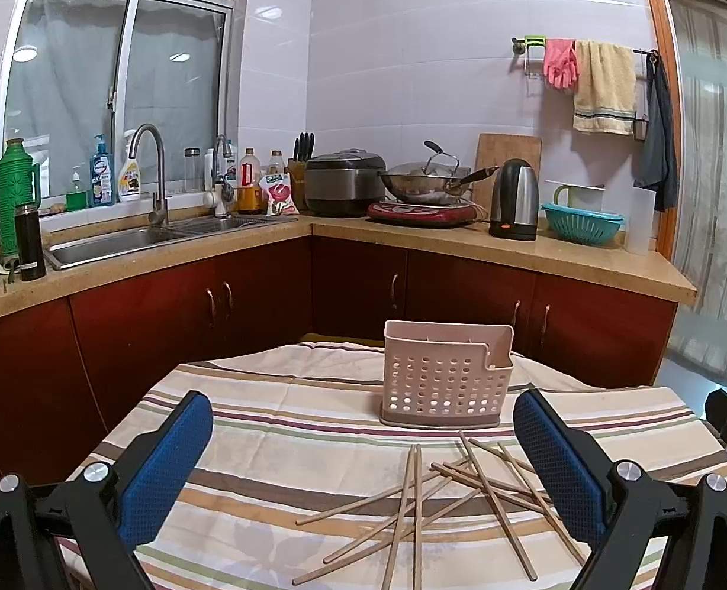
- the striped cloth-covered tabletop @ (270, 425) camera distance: 503 mm.
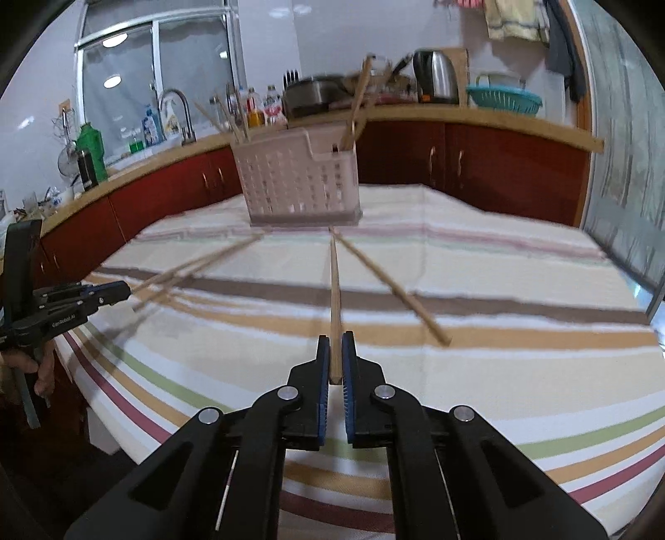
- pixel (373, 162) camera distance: 752 mm.
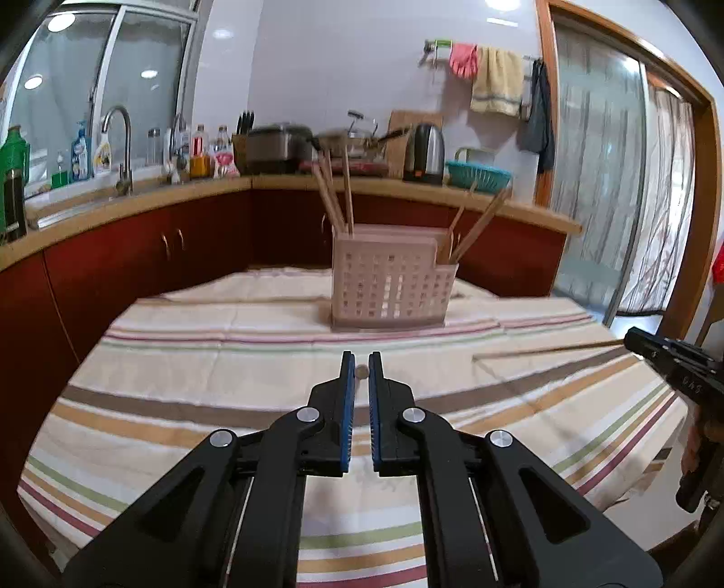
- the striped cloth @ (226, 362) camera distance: 323 mm.
